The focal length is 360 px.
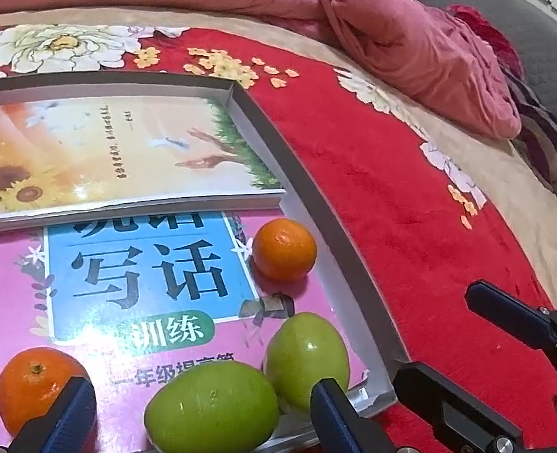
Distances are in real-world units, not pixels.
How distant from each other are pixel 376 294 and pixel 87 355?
16.0 centimetres

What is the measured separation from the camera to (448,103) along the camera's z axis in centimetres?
68.4

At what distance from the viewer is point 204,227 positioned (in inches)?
8.78

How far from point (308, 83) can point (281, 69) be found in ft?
0.12

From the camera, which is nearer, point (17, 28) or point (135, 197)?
point (135, 197)

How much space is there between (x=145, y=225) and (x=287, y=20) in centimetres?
68.3

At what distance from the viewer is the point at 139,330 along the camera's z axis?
0.16m

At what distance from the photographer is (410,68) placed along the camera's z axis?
0.61 m

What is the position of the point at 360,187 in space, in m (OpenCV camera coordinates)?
(0.075, -0.036, 0.323)

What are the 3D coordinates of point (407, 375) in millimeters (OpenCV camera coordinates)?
(49, 51, 118)

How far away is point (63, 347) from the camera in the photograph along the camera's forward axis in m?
0.14

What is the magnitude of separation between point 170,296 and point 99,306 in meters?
0.04

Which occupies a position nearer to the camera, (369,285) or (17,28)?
(369,285)

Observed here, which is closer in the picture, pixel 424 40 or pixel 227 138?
pixel 227 138

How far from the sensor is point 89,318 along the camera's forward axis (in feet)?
0.51

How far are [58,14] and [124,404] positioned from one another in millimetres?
587

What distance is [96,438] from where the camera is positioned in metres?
0.12

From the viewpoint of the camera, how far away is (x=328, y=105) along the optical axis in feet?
1.34

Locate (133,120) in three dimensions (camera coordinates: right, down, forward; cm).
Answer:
(-11.0, -8.8, 26.3)

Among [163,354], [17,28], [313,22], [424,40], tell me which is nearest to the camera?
[163,354]

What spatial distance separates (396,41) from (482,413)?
65.0cm

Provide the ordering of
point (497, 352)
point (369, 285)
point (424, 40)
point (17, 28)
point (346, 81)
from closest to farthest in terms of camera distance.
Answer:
point (369, 285), point (497, 352), point (17, 28), point (346, 81), point (424, 40)

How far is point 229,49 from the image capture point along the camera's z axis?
425 millimetres
